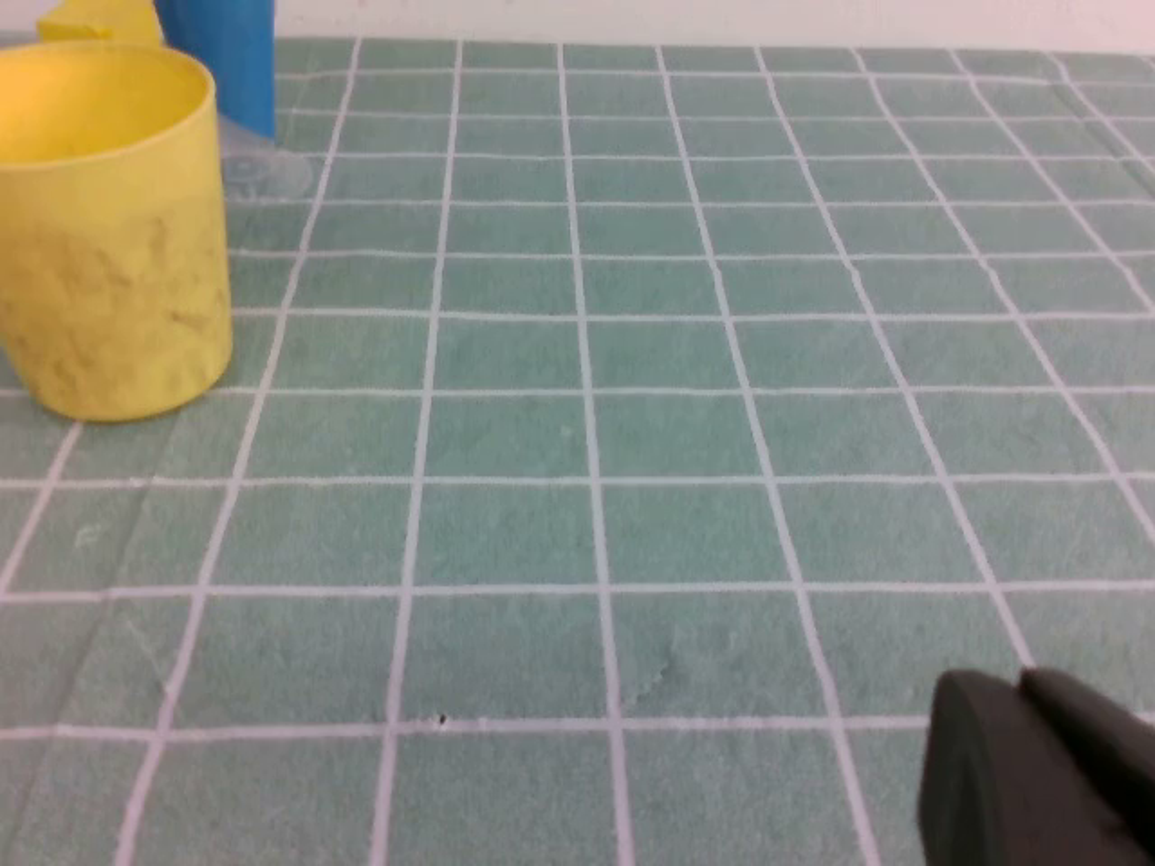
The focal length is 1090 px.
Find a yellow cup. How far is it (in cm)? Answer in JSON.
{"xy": [114, 248], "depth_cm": 29.8}
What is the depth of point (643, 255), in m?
0.41
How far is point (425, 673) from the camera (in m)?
0.26
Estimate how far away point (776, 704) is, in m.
0.26
